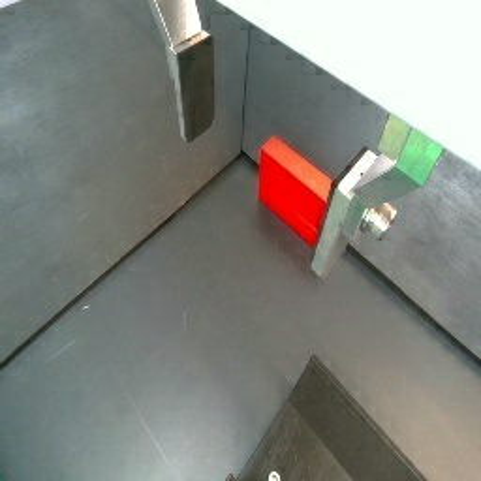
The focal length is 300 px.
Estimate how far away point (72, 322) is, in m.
0.30
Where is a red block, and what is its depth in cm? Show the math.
Position in the image: (295, 190)
Edges: (275, 211), (314, 167)
Span in pixels = sqrt((314 - 275)^2 + (211 - 167)^2) = 59 px
Physical span: about 6.6 cm
Distance = focal length * physical span / span in pixels = 300 * 6.6 / 59 = 33.6 cm
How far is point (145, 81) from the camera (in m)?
0.34
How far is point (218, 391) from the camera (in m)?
0.27
